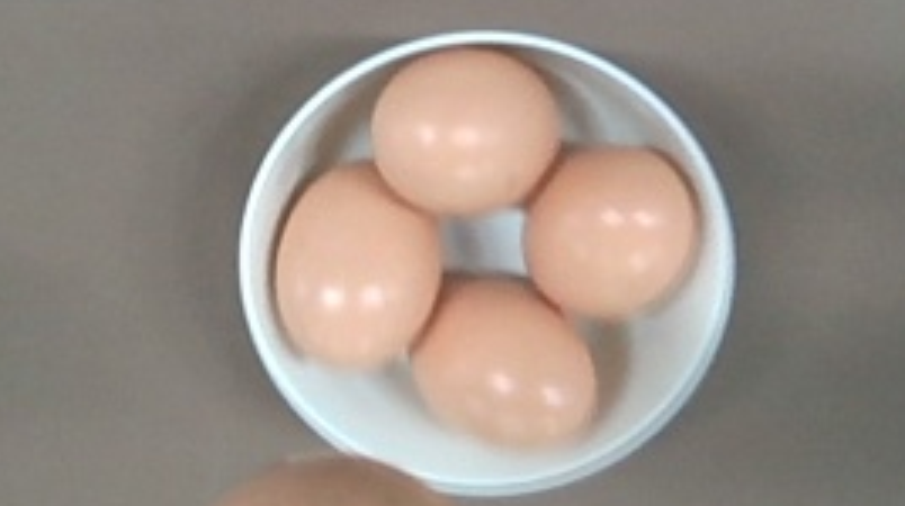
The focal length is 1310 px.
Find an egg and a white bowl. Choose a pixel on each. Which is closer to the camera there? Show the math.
Egg: at (467, 123), depth ~ 29.9 cm
White bowl: at (650, 359), depth ~ 33.3 cm
Comparison: 29.9 < 33.3
Closer: egg
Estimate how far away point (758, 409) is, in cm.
37.7
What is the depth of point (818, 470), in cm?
38.3
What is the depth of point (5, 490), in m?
0.39
